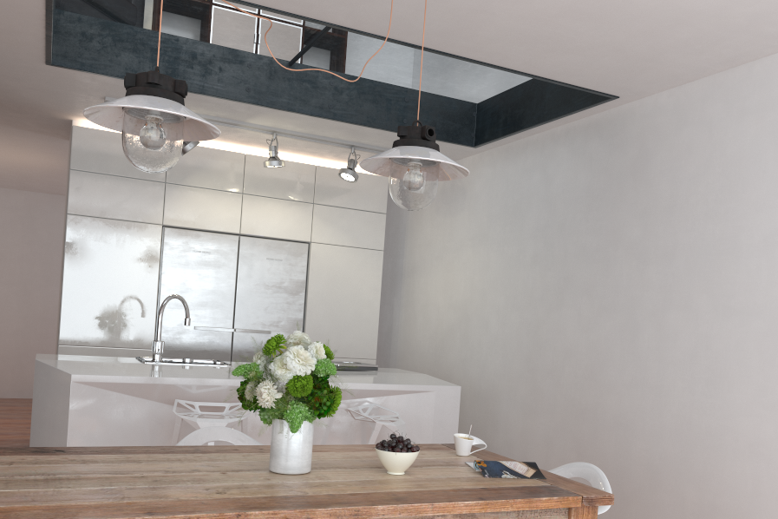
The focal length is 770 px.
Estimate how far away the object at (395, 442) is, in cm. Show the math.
Edge pixels: (375, 446), (419, 446)
Physical size ≈ 14.3 cm
Size in pixels = 419 − 375 = 44 px
Distance from the camera = focal length × physical size ÷ size in pixels = 770 × 14.3 ÷ 44 = 250.2 cm
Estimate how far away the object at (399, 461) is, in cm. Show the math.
Edge pixels: (376, 451), (418, 454)
Physical size ≈ 13.9 cm
Size in pixels = √((418 − 376)² + (454 − 451)²) = 42 px
Distance from the camera = focal length × physical size ÷ size in pixels = 770 × 13.9 ÷ 42 = 254.8 cm
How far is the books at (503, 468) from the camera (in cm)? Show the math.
Edge pixels: (473, 468), (540, 470)
Physical size ≈ 23.2 cm
Size in pixels = √((540 − 473)² + (470 − 468)²) = 67 px
Distance from the camera = focal length × physical size ÷ size in pixels = 770 × 23.2 ÷ 67 = 266.6 cm
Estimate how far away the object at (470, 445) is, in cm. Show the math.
Edge pixels: (454, 444), (486, 444)
Physical size ≈ 12.3 cm
Size in pixels = 486 − 454 = 32 px
Distance from the camera = focal length × physical size ÷ size in pixels = 770 × 12.3 ÷ 32 = 296.0 cm
